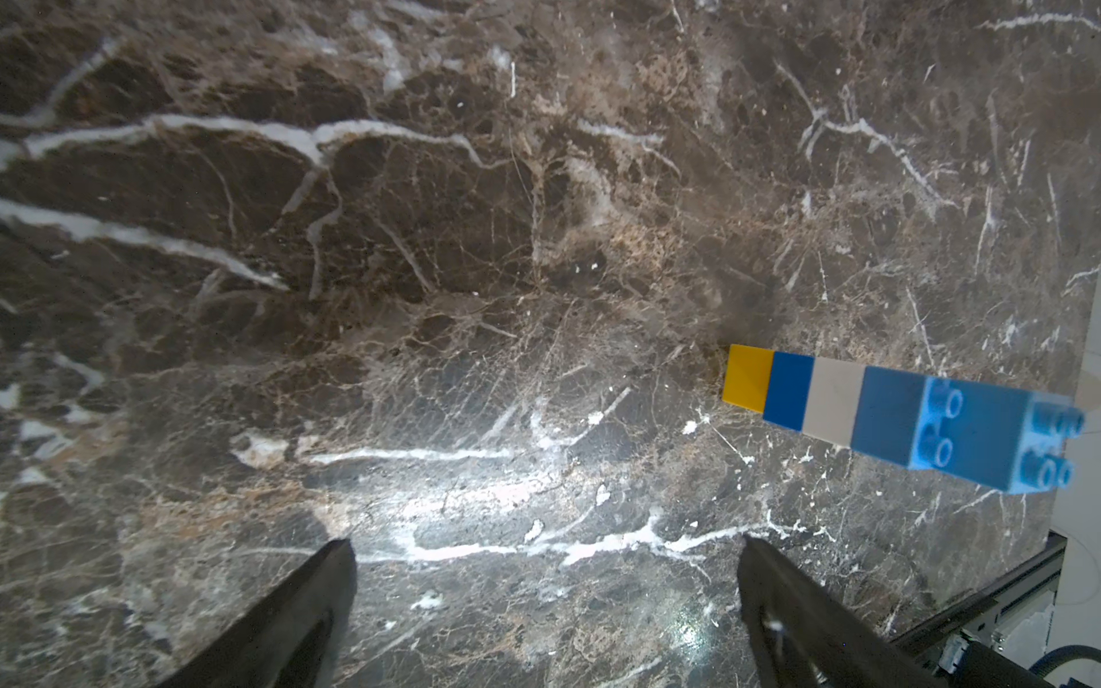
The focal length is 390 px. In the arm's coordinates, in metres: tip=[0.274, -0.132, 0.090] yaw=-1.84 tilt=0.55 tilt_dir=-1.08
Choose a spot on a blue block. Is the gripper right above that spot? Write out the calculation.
Blue block: at (789, 380)
Where the gripper would land: (471, 450)
Offset right in the picture ≈ 0.136 m
Offset up in the picture ≈ 0.026 m
Picture right, in the arm's axes = (cos(yaw), sin(yaw)) = (cos(-1.84), sin(-1.84)) = (-0.266, -0.964)
Picture up, in the arm's axes = (-sin(yaw), cos(yaw)) = (0.964, -0.266)
Move = offset right × picture right + offset up × picture up = 0.136 × (-0.266, -0.964) + 0.026 × (0.964, -0.266) = (-0.011, -0.138) m
Goal = tip + move = (0.274, -0.132) + (-0.011, -0.138) = (0.263, -0.270) m
Length of the move = √((-0.011)² + (-0.138)²) = 0.138 m
Lined up (within 0.02 m)? 0.138 ≥ 0.02, so no
